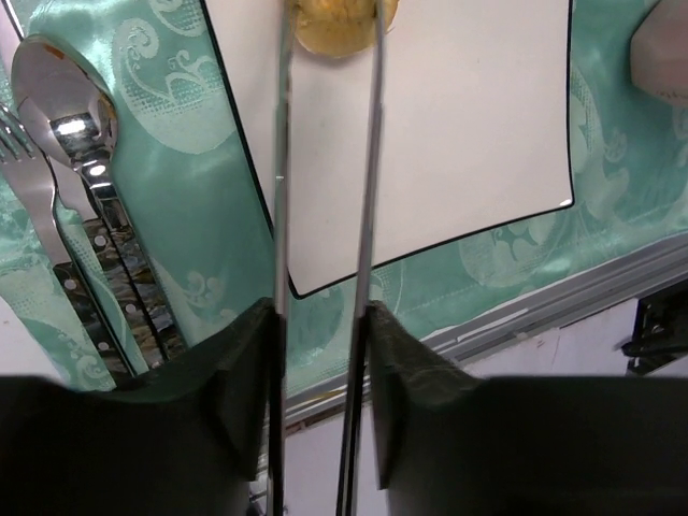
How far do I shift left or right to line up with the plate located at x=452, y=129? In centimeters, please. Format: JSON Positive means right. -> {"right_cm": 7.8}
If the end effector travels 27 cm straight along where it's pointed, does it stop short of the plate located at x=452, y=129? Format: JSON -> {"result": false}
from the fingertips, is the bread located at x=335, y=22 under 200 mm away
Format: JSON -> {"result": true}
